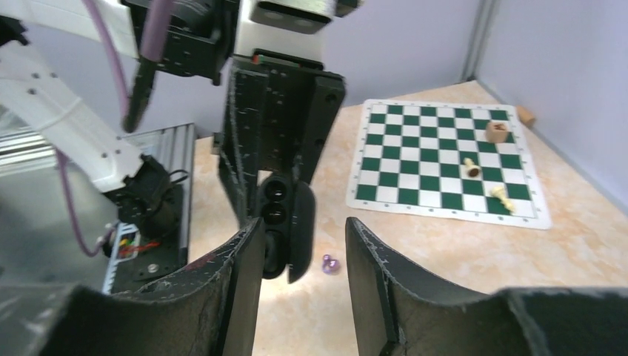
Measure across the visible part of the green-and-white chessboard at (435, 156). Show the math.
Physical size ≈ 33.3 cm
Edge pixels: (356, 148), (534, 168)
Size in pixels = √((534 - 356)² + (168 - 148)²) = 179 px
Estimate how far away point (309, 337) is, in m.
0.429
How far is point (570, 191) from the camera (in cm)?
54.8
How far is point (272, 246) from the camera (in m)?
0.198
